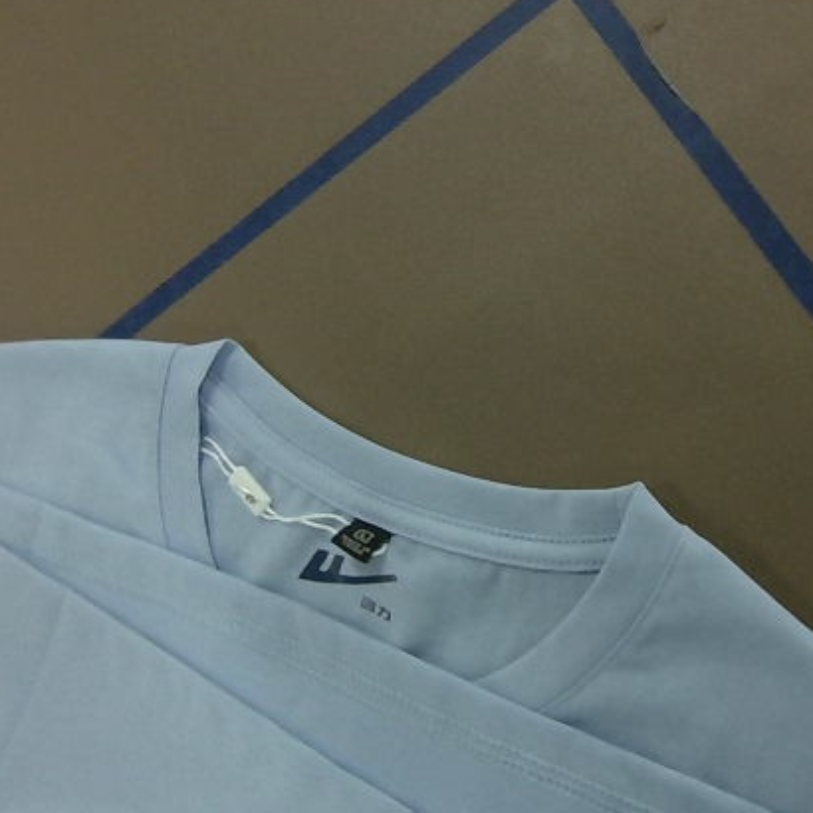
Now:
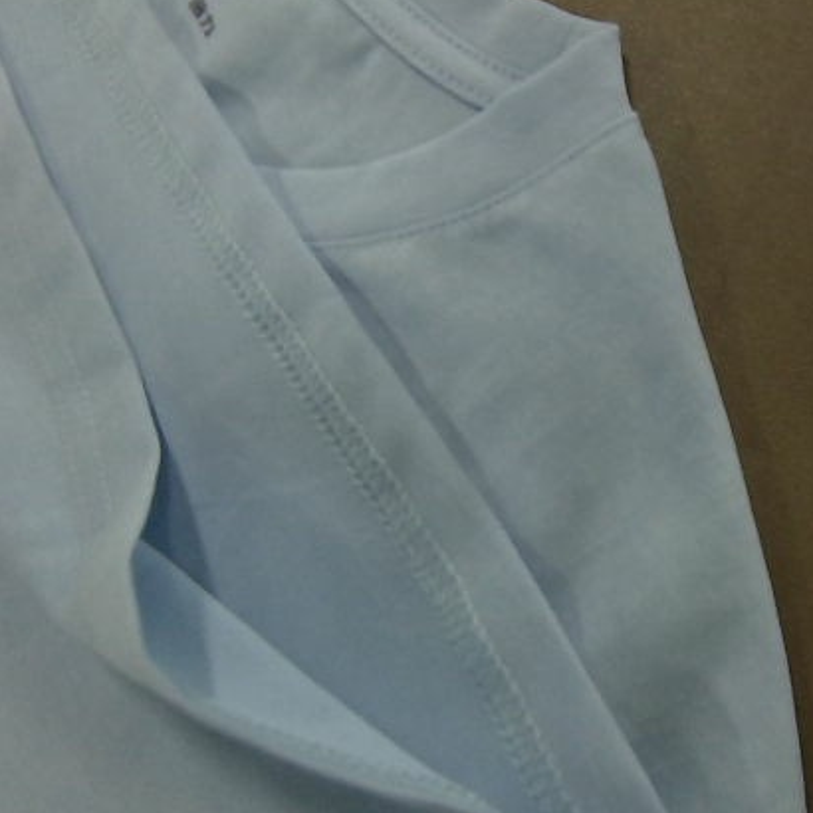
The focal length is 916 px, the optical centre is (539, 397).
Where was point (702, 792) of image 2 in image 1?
out of view
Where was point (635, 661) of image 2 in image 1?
out of view
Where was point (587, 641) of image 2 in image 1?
out of view
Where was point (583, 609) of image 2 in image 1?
out of view
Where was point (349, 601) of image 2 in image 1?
out of view
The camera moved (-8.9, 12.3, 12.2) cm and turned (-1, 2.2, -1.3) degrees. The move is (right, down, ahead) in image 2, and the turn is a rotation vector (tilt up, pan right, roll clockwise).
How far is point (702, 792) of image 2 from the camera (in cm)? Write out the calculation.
In image 1: out of view, so can't triangulate
Estimated depth ≈ 15.8 cm
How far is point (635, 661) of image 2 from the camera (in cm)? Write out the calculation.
In image 1: out of view, so can't triangulate
Estimated depth ≈ 16.4 cm
